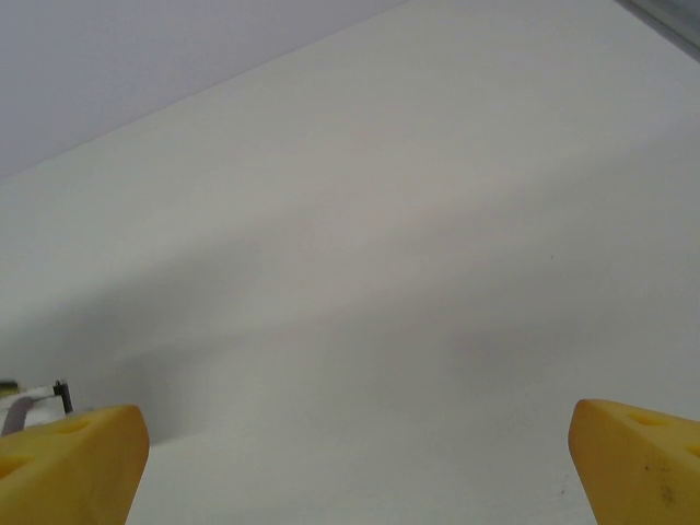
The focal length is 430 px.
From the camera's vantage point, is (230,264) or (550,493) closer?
(550,493)

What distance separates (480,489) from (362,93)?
37.6 cm

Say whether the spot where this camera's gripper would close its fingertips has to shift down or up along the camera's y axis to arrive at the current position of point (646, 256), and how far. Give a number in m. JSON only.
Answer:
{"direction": "up", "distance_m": 0.039}

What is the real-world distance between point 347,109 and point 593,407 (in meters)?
0.403

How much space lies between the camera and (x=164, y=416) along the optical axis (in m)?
0.301

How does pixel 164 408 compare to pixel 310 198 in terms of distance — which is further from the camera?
pixel 310 198

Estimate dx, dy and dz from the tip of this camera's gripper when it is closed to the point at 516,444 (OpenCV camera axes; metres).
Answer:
(0.087, 0.062, 0.133)

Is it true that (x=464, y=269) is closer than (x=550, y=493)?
No

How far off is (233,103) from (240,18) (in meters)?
0.096

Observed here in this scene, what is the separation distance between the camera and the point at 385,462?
241mm

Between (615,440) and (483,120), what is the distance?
1.109ft

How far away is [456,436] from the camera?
0.237m

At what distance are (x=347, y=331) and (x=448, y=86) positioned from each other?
0.871ft

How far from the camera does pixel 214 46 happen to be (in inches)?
20.47

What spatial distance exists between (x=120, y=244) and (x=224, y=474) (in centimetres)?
27.0

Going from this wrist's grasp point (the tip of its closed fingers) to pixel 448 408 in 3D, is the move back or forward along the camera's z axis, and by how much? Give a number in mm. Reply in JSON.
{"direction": "forward", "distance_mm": 154}

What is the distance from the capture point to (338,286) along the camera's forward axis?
0.319 m

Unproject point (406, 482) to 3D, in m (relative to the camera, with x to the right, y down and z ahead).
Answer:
(0.029, 0.121, 0.232)

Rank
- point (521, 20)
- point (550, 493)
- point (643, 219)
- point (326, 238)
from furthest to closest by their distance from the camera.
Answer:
point (521, 20) → point (326, 238) → point (643, 219) → point (550, 493)

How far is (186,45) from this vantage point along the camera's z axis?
1.687 ft

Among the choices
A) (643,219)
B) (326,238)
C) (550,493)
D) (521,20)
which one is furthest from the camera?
(521,20)

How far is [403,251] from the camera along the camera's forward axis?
32.0 cm

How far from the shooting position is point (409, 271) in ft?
1.011

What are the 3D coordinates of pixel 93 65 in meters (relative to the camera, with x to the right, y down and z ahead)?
(-0.316, -0.240, 0.515)

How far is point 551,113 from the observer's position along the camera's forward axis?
35.2 centimetres

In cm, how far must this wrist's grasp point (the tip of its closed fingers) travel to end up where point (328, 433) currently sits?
18.1

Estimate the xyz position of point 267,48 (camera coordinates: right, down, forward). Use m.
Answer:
(-0.107, -0.267, 0.533)
